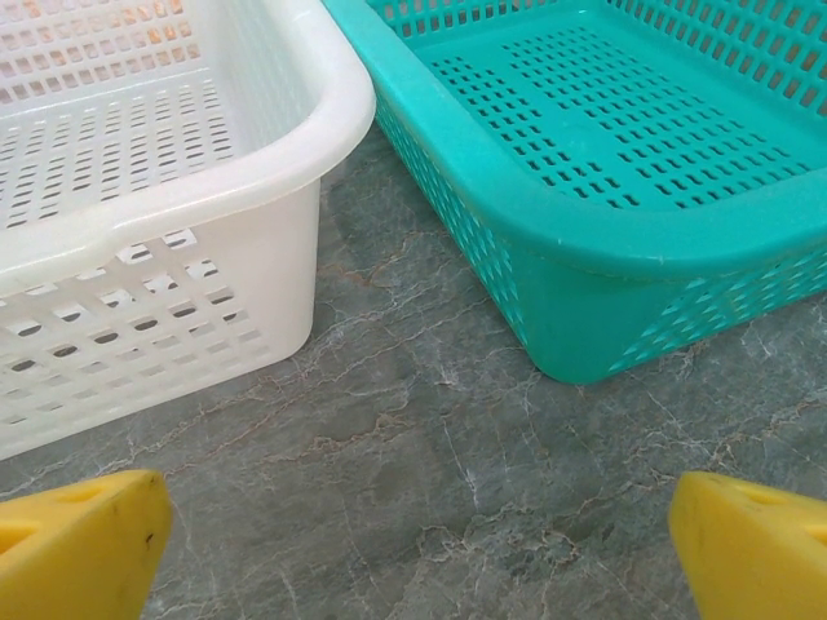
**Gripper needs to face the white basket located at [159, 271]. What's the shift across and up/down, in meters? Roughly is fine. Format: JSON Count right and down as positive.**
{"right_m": -0.06, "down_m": -0.03}

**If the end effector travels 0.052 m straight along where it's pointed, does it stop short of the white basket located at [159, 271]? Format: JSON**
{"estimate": false}

